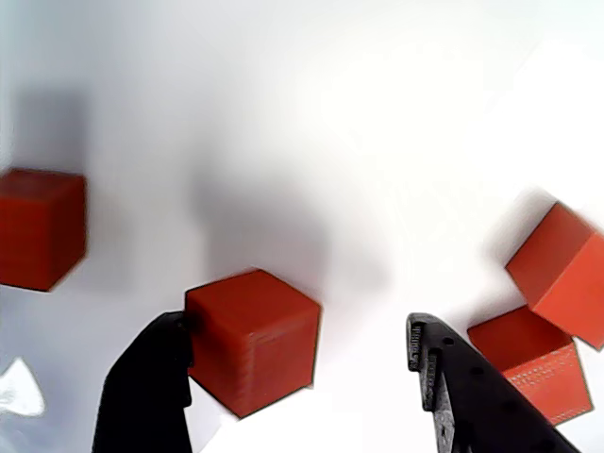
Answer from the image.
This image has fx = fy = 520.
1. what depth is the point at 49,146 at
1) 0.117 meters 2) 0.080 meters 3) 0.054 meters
1)
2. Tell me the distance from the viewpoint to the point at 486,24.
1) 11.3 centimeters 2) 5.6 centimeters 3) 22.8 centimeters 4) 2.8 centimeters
1)
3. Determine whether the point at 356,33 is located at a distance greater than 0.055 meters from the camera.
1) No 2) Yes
2)
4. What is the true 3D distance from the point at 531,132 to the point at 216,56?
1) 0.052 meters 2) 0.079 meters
2)
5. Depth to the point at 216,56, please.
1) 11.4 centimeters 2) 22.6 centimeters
1)
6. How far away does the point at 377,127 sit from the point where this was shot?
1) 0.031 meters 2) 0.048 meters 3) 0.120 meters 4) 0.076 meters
3)
